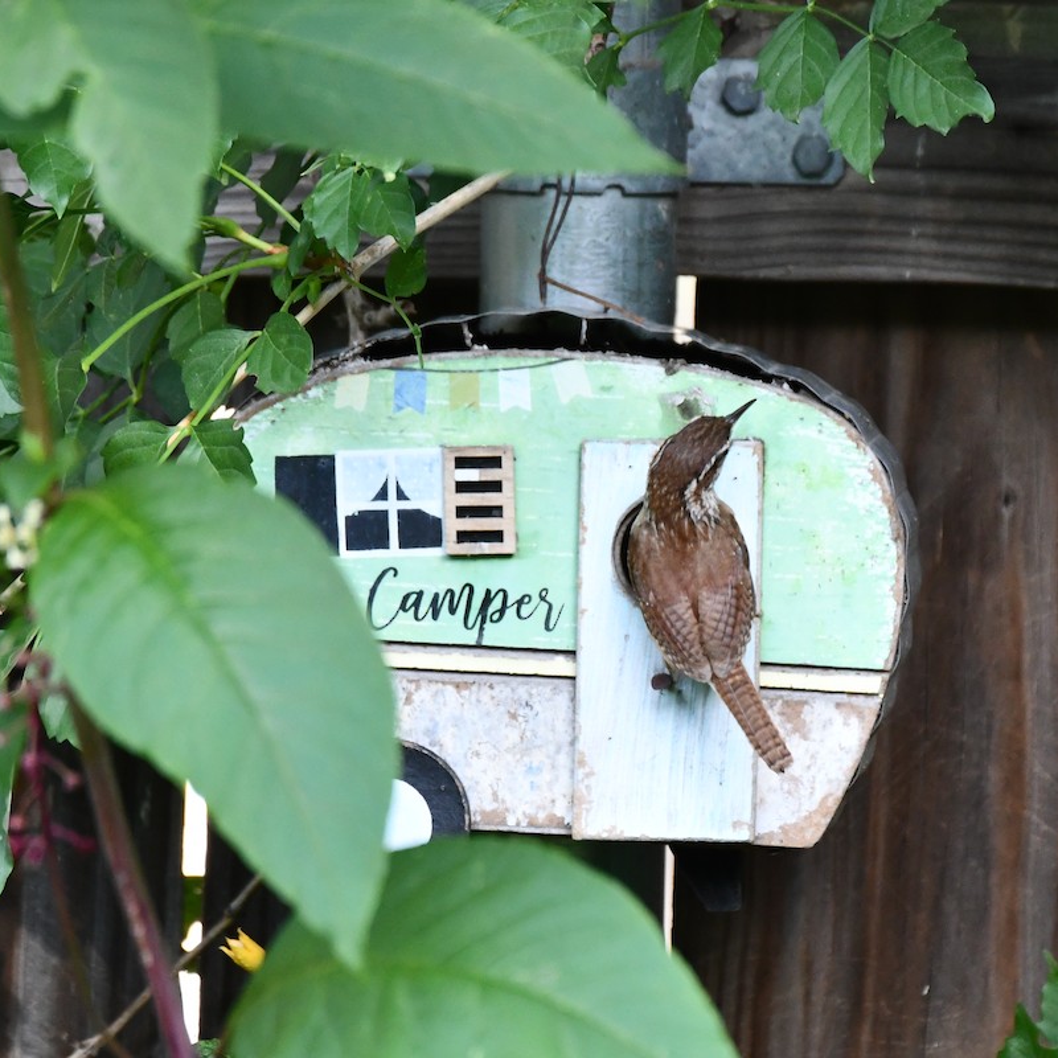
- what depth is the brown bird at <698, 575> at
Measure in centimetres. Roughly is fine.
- 87 centimetres
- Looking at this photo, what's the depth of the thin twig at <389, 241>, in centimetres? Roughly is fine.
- 90 centimetres
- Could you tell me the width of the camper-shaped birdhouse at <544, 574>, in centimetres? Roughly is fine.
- 25 centimetres
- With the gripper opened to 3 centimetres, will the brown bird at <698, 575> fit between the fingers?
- No
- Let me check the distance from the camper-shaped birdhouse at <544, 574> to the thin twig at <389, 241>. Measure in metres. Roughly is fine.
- 0.14 metres
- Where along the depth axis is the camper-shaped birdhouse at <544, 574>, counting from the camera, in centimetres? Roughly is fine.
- 90 centimetres
